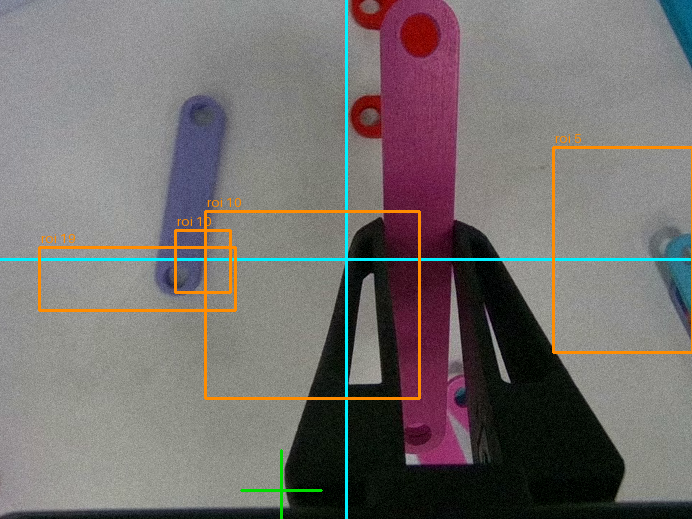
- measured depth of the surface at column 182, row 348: 21.5 cm.
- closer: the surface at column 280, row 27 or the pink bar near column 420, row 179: The pink bar near column 420, row 179.
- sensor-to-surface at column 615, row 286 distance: 21.7 cm.
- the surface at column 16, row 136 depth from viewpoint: 21.5 cm.
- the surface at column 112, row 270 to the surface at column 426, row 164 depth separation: 10.2 cm.
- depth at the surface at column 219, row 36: 21.6 cm.
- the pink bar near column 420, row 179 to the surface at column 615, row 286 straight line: 15.7 cm.
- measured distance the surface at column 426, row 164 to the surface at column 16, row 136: 19.6 cm.
